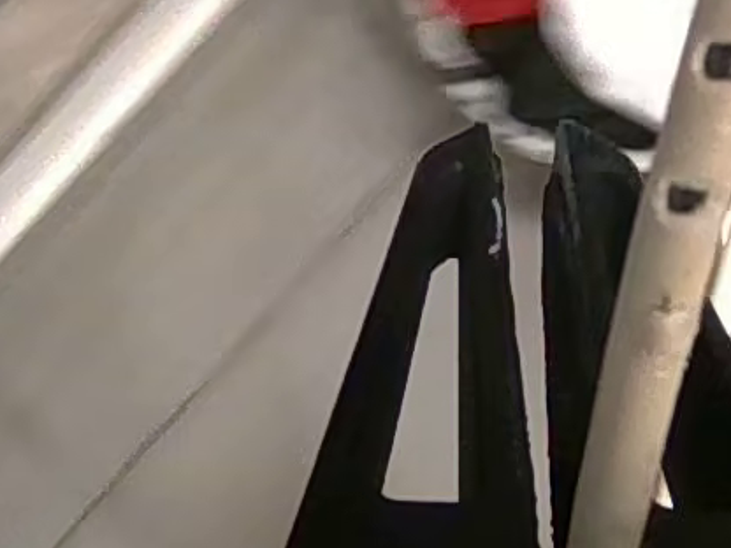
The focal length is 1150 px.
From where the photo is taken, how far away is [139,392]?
1.305 meters

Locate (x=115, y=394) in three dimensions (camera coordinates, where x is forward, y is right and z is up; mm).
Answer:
(1310, -279, -132)

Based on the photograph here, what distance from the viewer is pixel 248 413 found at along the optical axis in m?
1.283

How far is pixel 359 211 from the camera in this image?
49.40 inches

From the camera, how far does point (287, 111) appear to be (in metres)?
1.266

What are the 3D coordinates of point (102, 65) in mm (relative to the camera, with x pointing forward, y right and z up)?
(1158, -263, 212)

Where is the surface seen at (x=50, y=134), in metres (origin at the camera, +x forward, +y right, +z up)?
(1.183, -0.321, 0.145)

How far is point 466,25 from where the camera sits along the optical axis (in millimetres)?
917

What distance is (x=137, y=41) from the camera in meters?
1.170

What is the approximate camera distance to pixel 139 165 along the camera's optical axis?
4.253 feet

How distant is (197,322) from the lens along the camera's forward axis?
4.235 ft

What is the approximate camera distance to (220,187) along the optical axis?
128.1 cm
